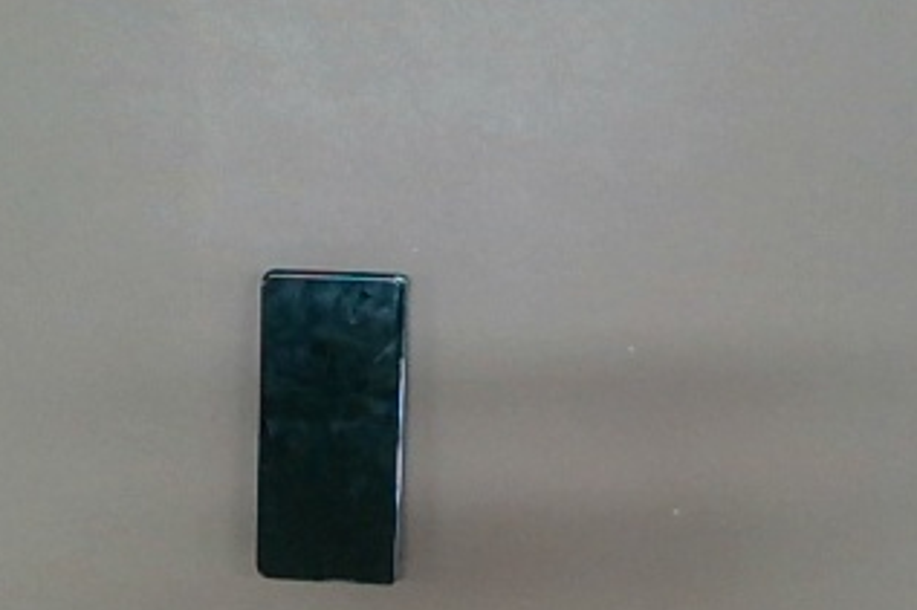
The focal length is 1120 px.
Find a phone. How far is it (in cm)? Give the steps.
Pixel: (331, 446)
Edge pixels: (329, 579), (335, 272)
Span in the image = √((335 - 329)² + (579 - 272)²) = 307 px
Actual span ≈ 15.5 cm
Distance from the camera = focal length · actual span / span in the image = 1120 · 15.5 / 307 = 56.5 cm
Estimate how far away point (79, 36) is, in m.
0.544
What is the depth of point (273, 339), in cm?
55.1
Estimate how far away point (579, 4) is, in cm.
53.7
